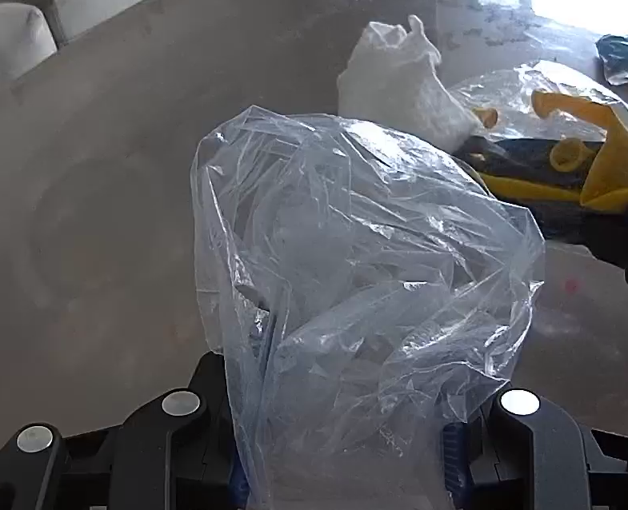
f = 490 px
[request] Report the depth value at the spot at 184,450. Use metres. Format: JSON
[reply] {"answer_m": 0.077}
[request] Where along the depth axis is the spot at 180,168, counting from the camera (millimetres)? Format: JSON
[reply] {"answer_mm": 304}
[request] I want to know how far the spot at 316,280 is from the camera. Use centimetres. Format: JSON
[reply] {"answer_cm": 8.6}
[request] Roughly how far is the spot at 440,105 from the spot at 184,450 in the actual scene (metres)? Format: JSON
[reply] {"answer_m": 0.124}
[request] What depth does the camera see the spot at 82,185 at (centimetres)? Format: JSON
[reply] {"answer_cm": 31.5}
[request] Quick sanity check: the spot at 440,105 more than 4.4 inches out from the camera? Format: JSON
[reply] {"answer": true}
